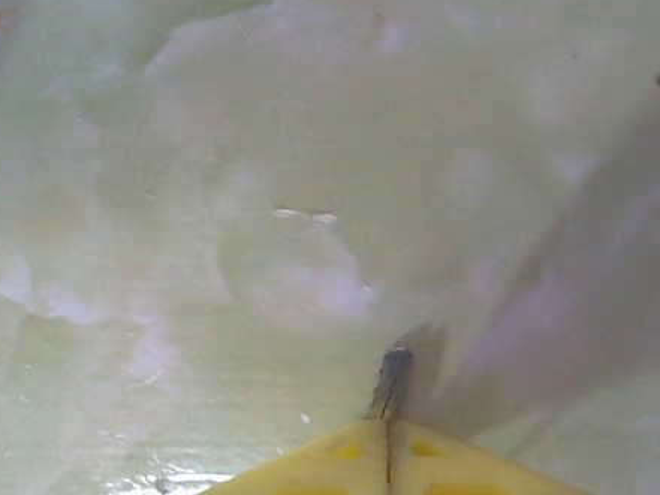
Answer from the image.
- range to point (533, 129): 3.6 inches.
- range to point (56, 29): 4.3 inches.
- range to point (639, 347): 3.5 inches.
